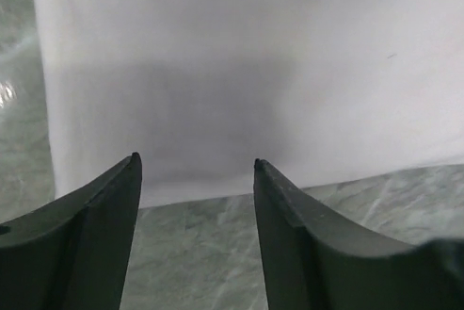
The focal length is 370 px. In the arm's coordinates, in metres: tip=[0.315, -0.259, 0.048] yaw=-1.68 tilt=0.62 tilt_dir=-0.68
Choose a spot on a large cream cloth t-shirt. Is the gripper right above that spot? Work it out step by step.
Large cream cloth t-shirt: at (324, 35)
Where the gripper would land: (177, 137)
Error right in the picture ≈ 0.074 m
Error up in the picture ≈ 0.045 m
Picture right, in the arm's axes = (cos(yaw), sin(yaw)) = (cos(-1.68), sin(-1.68)) = (-0.109, -0.994)
Picture up, in the arm's axes = (-sin(yaw), cos(yaw)) = (0.994, -0.109)
Move = error right × picture right + error up × picture up = 0.074 × (-0.109, -0.994) + 0.045 × (0.994, -0.109) = (0.037, -0.078) m
Goal = tip + move = (0.315, -0.259) + (0.037, -0.078) = (0.352, -0.337) m
Distance to move = √(0.037² + (-0.078)²) = 0.086 m
Lined up (within 0.02 m)? 0.086 ≥ 0.02, so no
